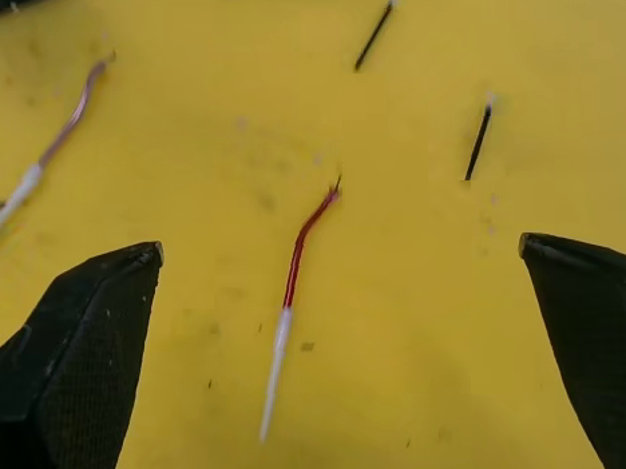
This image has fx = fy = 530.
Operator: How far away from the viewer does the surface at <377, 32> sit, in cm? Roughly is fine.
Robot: 24 centimetres
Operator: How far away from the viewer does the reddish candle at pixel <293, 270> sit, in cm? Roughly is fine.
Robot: 19 centimetres
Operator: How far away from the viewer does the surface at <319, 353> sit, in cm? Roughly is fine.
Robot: 18 centimetres
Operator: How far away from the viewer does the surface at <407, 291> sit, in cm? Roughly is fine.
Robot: 20 centimetres
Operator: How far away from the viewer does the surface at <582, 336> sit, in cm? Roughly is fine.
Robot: 9 centimetres
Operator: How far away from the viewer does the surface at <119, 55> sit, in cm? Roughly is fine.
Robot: 21 centimetres
